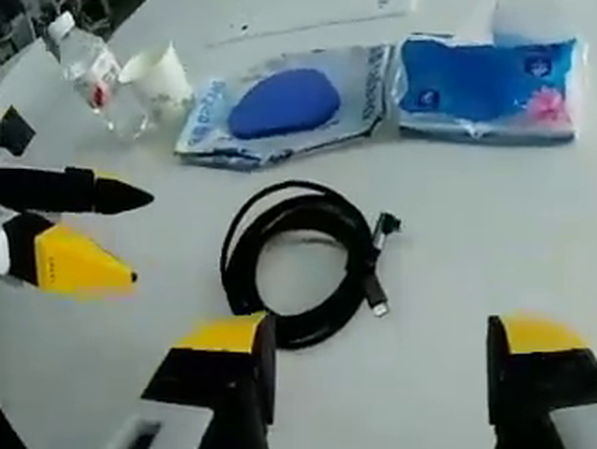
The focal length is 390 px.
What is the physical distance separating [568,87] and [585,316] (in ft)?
0.531

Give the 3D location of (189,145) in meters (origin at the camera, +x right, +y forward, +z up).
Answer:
(-0.112, 0.377, 0.075)

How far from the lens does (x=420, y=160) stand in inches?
10.72

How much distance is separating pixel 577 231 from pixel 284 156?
235 mm

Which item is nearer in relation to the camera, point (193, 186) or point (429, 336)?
point (429, 336)

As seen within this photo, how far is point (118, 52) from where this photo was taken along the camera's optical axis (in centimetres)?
72.5

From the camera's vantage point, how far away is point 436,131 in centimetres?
26.5

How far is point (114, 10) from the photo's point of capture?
313.2 centimetres

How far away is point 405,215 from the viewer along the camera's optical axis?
0.257m

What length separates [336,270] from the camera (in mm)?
260

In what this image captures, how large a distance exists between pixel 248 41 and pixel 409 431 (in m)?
0.483

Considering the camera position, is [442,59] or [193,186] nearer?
[442,59]

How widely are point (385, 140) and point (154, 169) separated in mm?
258

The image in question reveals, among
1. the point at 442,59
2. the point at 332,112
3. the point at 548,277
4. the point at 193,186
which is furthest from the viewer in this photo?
the point at 193,186

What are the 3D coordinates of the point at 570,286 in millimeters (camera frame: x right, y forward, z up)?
(154, 185, -44)

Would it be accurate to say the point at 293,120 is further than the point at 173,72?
No

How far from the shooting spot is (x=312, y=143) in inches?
12.58

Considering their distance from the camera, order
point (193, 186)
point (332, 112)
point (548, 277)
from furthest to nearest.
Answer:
point (193, 186) → point (332, 112) → point (548, 277)

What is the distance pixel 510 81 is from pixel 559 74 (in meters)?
0.038

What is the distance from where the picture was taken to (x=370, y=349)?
8.84 inches

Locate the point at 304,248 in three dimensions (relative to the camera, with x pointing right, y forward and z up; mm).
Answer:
(4, 279, -17)

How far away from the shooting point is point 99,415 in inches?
11.11

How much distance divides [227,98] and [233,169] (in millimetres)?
98
